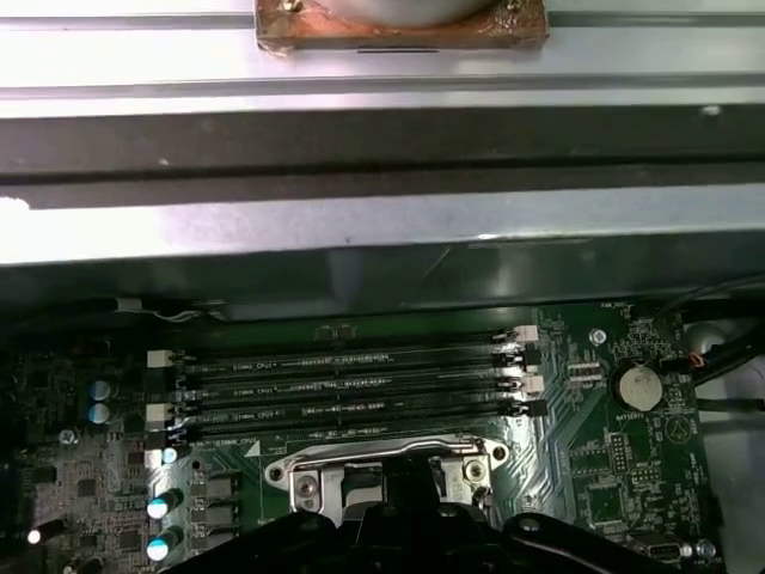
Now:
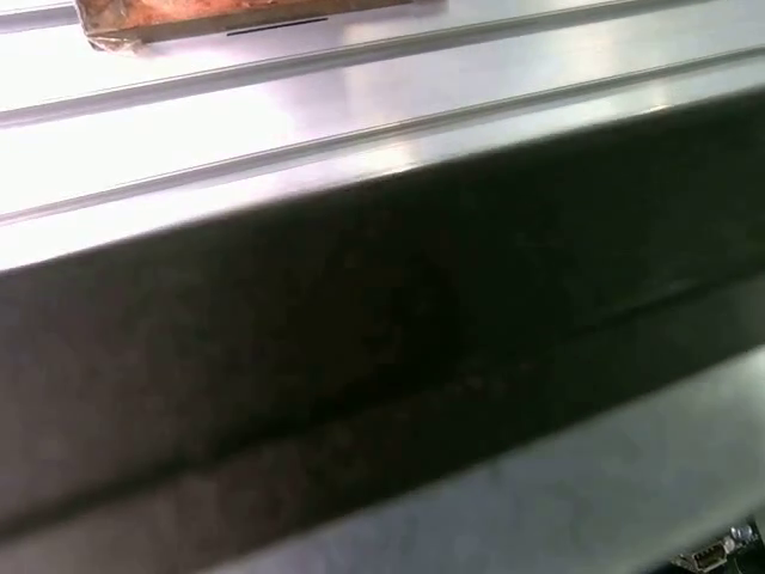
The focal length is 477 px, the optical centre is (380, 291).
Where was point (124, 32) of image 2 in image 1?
[284, 40]
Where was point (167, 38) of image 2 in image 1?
[313, 48]
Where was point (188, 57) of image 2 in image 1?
[325, 65]
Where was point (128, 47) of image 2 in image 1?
[283, 50]
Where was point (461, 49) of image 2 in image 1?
[545, 92]
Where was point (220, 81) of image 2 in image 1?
[344, 87]
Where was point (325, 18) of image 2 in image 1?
[437, 51]
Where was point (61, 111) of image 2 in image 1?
[226, 90]
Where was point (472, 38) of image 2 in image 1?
[557, 85]
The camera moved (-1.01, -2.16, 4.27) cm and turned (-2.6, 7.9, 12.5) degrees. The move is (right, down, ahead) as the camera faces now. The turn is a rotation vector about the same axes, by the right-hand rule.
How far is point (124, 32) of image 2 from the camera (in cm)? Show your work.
Same point in image 1: (284, 40)
Lens distortion: small
With the camera's turn undone = (284, 40) rotated by (2.6, -7.9, -12.5) degrees = (151, 35)
Parallax in x = 151 - 124 = 27 px
Pixels from centre = 151 - 380 = -229 px
Depth = (focal length * move right - pixels from centre * move ahead) / parallax = (477 * (-1.01) - (-229) * 4.27) / 27 = (-481.77 - (-977.83)) / 27 = 496.06 / 27 = 18.4 cm
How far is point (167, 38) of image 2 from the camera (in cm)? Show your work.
Same point in image 1: (313, 48)
Lens distortion: small
With the camera's turn undone = (313, 48) rotated by (2.6, -7.9, -12.5) degrees = (185, 39)
Parallax in x = 185 - 167 = 18 px
Pixels from centre = 185 - 380 = -195 px
Depth = (focal length * move right - pixels from centre * move ahead) / parallax = (477 * (-1.01) - (-195) * 4.27) / 18 = (-481.77 - (-832.65)) / 18 = 350.88 / 18 = 19.5 cm
